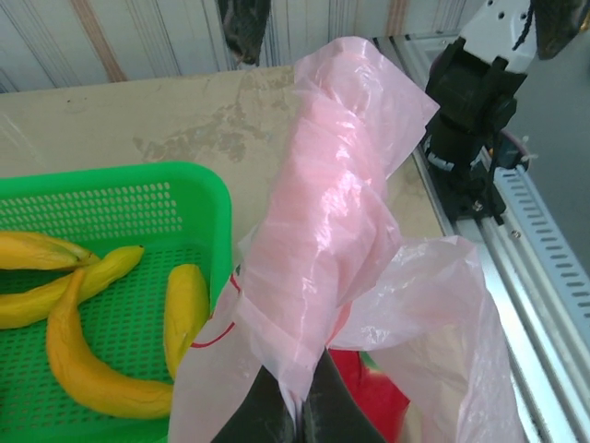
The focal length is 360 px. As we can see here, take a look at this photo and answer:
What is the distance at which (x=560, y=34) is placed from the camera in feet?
0.891

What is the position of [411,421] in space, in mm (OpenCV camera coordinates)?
(102, 170, 301)

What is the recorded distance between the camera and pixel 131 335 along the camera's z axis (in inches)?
14.03

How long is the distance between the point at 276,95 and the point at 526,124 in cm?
37.6

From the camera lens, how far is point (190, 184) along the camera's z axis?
36.2 cm

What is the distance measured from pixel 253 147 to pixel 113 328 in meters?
0.288

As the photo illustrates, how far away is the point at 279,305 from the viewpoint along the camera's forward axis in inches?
2.52

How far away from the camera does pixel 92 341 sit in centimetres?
35.5

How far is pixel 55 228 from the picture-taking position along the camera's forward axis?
15.56 inches

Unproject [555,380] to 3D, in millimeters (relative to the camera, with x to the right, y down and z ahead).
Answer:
(239, 146, 322)

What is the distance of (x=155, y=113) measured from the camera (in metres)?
0.564

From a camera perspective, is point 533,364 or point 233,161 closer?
point 533,364

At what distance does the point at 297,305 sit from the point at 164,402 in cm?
26.0

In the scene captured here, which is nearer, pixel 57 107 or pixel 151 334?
pixel 151 334

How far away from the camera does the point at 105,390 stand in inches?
11.35

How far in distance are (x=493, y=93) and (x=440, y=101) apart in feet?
0.175

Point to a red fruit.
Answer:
[380, 400]

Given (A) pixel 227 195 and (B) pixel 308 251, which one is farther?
(A) pixel 227 195
